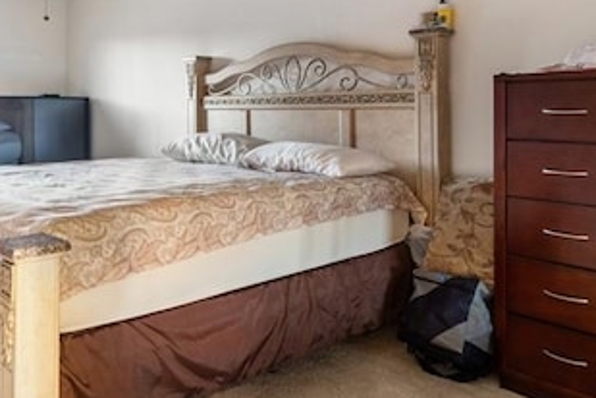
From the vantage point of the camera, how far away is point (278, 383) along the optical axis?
270 cm

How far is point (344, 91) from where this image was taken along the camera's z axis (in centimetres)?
374

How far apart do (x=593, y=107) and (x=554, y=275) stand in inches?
27.2

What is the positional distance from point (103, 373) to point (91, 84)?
179 inches

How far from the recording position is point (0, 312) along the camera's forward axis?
156 cm

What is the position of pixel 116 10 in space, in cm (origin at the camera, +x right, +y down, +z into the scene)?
(-184, -191, 540)

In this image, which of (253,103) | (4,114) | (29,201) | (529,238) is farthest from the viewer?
(4,114)

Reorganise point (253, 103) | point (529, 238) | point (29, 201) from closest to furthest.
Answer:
point (29, 201), point (529, 238), point (253, 103)

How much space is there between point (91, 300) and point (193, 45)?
3333 mm

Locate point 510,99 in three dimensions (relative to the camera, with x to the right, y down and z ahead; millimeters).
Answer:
(876, -441, 2630)

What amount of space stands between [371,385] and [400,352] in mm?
439

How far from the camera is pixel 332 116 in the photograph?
381cm

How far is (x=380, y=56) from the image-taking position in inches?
140

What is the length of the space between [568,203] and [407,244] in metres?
1.05

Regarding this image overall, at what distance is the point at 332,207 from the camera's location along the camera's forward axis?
2939 mm

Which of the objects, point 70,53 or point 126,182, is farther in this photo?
point 70,53

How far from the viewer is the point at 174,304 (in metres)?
2.19

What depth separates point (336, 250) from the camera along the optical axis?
2.99 metres

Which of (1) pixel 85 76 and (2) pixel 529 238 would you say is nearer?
(2) pixel 529 238

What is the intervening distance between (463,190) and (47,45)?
15.6 ft

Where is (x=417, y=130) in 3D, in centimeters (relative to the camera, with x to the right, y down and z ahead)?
(65, -41, 343)

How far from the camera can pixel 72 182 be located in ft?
9.20

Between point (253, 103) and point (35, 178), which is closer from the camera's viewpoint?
point (35, 178)
